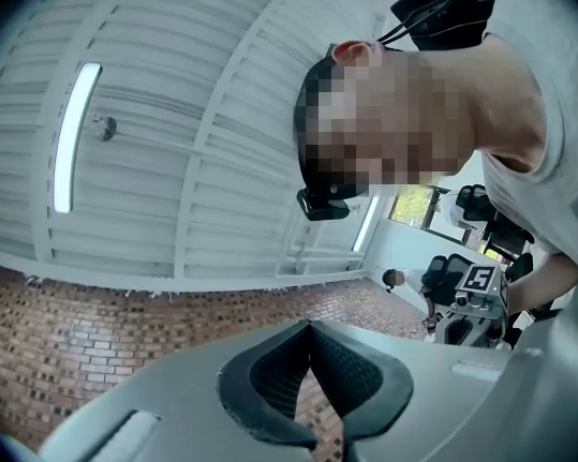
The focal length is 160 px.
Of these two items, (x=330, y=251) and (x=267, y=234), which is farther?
(x=330, y=251)

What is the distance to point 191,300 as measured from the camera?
127.4cm

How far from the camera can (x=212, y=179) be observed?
1.55 m

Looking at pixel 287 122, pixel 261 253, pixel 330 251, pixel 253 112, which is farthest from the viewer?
pixel 330 251

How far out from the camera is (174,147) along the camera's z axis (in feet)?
4.07

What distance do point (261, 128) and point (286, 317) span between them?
2002 millimetres

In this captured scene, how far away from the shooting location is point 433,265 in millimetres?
1174

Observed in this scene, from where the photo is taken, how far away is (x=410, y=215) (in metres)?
2.80

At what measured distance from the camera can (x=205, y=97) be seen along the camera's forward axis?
121.4 centimetres

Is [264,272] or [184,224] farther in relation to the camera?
[264,272]

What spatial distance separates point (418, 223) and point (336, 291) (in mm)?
2177

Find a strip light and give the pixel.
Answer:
[70, 136]

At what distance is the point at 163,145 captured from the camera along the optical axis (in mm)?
1186

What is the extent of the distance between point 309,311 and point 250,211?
1.32m

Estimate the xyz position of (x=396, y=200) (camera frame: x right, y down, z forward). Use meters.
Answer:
(2.350, -0.678, 3.102)

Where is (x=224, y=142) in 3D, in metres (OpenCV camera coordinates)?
(-0.659, -0.902, 1.478)

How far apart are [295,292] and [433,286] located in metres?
1.51

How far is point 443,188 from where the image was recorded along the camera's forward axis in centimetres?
231.0
